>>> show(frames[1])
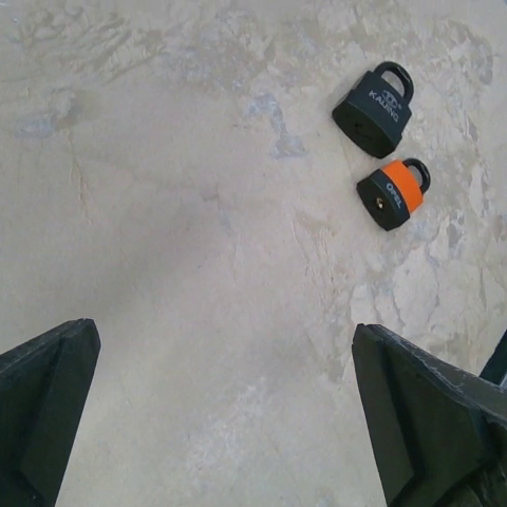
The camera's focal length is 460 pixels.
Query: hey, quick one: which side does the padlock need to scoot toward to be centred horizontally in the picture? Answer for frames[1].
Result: Left
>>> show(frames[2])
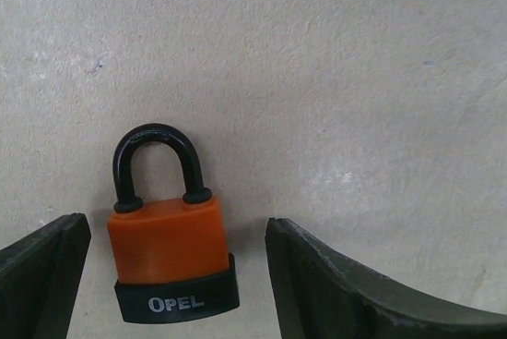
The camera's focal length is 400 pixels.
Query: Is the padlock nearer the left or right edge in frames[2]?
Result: Left
